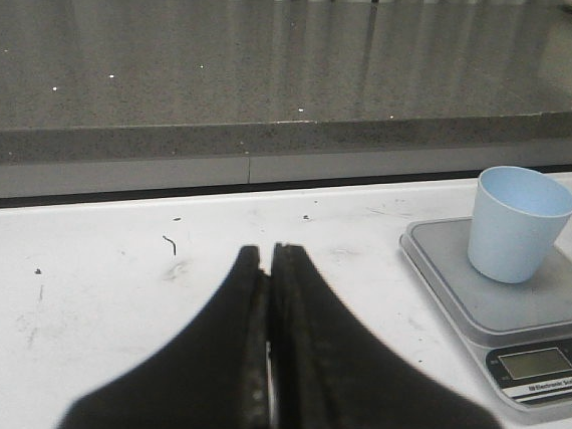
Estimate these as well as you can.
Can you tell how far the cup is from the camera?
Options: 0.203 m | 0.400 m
0.400 m
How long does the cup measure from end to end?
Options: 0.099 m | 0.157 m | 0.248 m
0.099 m
